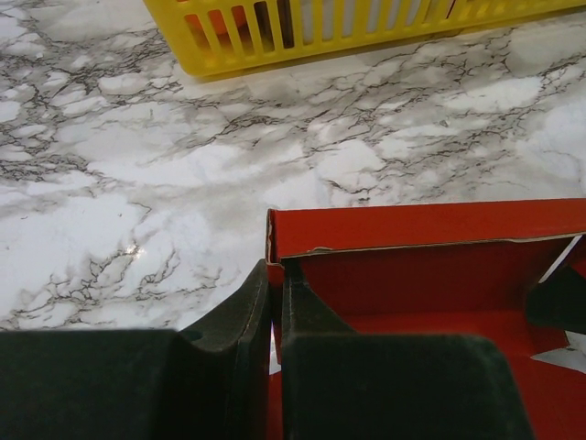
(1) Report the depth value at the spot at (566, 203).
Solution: 12.6 cm or so.
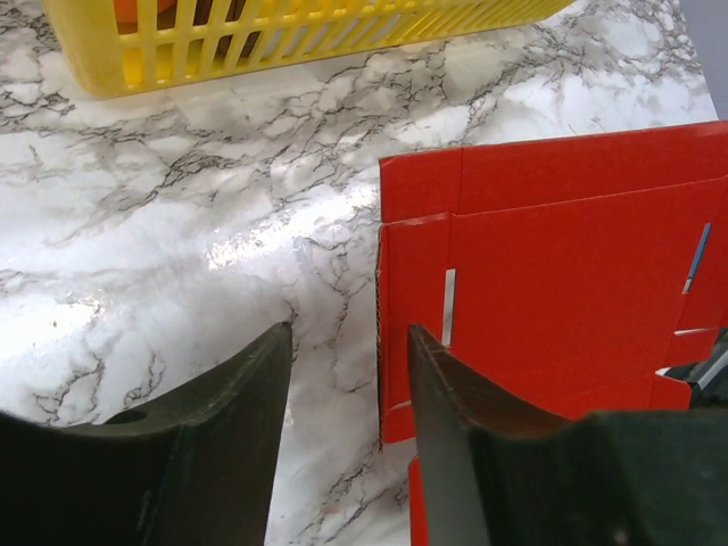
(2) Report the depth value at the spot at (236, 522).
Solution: 8.9 cm or so.
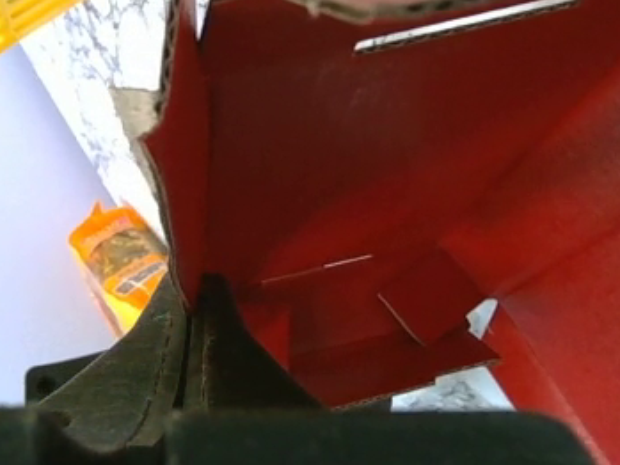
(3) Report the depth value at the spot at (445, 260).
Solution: 19.9 cm or so.
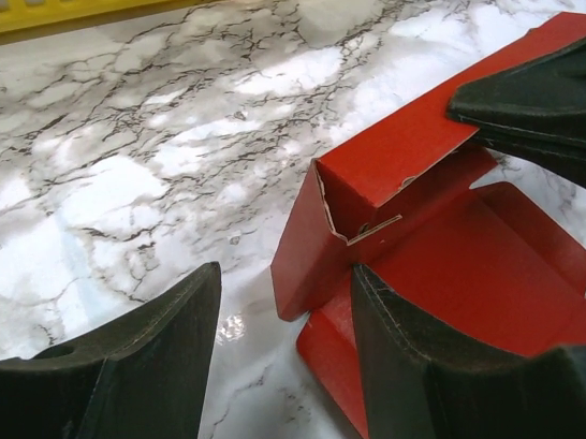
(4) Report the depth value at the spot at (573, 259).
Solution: 21.3 cm or so.
